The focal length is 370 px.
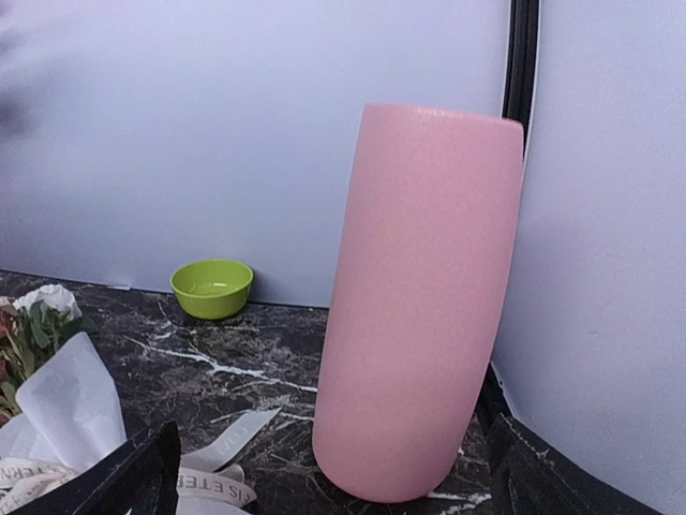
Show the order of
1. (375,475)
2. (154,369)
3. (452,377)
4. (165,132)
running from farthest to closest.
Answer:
(165,132) → (154,369) → (375,475) → (452,377)

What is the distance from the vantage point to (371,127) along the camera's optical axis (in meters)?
0.173

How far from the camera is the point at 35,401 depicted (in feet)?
0.684

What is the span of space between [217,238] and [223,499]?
0.379 m

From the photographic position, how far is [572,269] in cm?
31.4

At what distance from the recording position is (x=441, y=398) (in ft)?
0.638

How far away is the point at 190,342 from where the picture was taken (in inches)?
16.51

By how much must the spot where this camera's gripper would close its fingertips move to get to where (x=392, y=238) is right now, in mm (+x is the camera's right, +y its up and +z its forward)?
(28, 61, 80)

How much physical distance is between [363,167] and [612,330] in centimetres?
25.3

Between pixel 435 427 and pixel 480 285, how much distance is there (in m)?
0.095

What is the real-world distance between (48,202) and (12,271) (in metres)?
0.221

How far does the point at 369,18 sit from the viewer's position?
39.3 centimetres

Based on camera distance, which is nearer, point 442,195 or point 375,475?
point 442,195

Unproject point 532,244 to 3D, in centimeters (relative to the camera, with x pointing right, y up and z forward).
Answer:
(24.4, 1.7, 40.5)

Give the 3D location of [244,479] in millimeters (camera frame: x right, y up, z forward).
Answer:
(-72, -180, 257)

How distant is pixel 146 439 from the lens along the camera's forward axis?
77 millimetres

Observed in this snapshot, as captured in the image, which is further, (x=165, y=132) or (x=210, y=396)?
(x=165, y=132)

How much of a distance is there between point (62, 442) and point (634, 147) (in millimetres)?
500

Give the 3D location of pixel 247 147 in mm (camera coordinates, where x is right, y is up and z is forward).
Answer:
(-114, 146, 462)

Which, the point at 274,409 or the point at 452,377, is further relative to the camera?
the point at 274,409

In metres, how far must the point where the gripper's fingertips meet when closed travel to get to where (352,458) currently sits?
0.160

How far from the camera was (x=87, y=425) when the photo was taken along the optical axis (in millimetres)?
230

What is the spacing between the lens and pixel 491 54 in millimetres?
401

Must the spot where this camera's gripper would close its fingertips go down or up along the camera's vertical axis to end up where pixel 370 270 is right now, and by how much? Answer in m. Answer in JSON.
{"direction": "up", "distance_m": 0.045}

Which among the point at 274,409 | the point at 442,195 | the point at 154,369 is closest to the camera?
the point at 442,195

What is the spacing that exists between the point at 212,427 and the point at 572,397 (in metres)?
0.344

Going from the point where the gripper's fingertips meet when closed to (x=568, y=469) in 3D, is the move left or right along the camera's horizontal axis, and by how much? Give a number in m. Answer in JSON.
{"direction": "right", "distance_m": 0.051}
